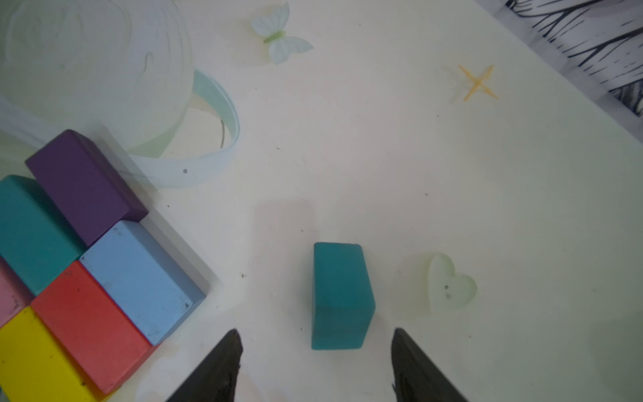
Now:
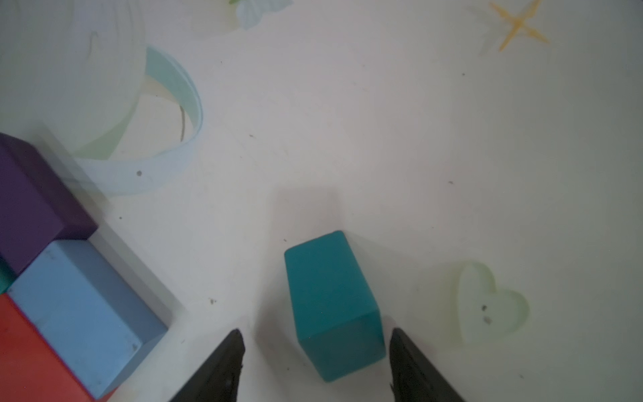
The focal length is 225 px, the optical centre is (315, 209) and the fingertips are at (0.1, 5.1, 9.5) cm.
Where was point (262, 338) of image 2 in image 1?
[282, 305]
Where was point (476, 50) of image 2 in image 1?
[447, 99]
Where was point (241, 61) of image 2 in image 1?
[272, 89]
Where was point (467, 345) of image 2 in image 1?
[432, 314]
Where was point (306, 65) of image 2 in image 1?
[322, 97]
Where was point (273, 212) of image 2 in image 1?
[294, 209]
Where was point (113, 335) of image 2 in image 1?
[168, 296]
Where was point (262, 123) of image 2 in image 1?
[286, 139]
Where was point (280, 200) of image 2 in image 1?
[299, 201]
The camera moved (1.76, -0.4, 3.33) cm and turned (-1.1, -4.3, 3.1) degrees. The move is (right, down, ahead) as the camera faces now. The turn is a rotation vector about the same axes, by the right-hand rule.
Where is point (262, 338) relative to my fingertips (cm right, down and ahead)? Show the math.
In image 1: (282, 305)
Lens distortion: small
Without the rotation = (282, 305) rotated by (1.1, 4.3, -3.1) degrees = (304, 300)
Shift in x = 304 - 262 = 42 px
Pixels from centre = 304 - 315 = -11 px
Depth = (focal length × move right - pixels from centre × move ahead) / shift = (225 × 1.76 - (-11) × 3.33) / 42 = (396 - (-36.63)) / 42 = 432.63 / 42 = 10.3 cm
Right of the camera ≈ -2.4 cm
Down from the camera ≈ 5.5 cm
From the fingertips = (right, down, depth) - fingertips = (-2.4, 5.5, 10.3) - (0.1, 5.1, 9.5) = (-2.5, 0.4, 0.8) cm
Would the fingertips close on that exact spot? maybe
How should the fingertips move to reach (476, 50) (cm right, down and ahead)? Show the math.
In image 1: (447, 99)
Lens distortion: small
Without the rotation = (447, 99) rotated by (1.1, 4.3, -3.1) degrees = (466, 80)
Shift in y = 80 - 50 = 30 px
Pixels from centre = 80 - 209 = -129 px
Depth = (focal length × move down - pixels from centre × move ahead) / shift = (225 × (-0.4) - (-129) × 3.33) / 30 = (-90 - (-429.57)) / 30 = 339.57 / 30 = 11.3 cm
Right of the camera ≈ 8.1 cm
Down from the camera ≈ -7.5 cm
From the fingertips = (right, down, depth) - fingertips = (8.1, -7.5, 11.3) - (0.1, 5.1, 9.5) = (8.0, -12.6, 1.8) cm
Would the fingertips close on that exact spot? no
